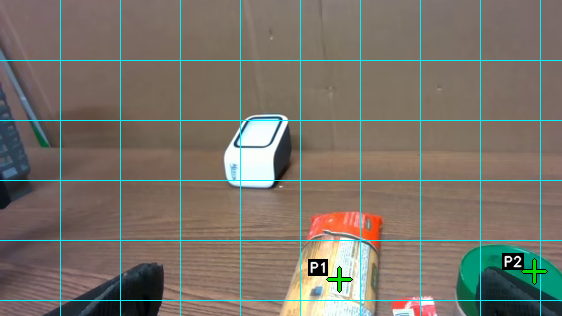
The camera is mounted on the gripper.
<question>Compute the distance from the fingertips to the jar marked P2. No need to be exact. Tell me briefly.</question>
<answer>196 millimetres.</answer>
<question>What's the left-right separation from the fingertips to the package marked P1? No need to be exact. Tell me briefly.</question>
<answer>Close to 16 millimetres to the right.</answer>
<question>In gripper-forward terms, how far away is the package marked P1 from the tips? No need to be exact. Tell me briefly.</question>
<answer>Roughly 154 millimetres ahead of the tips.</answer>
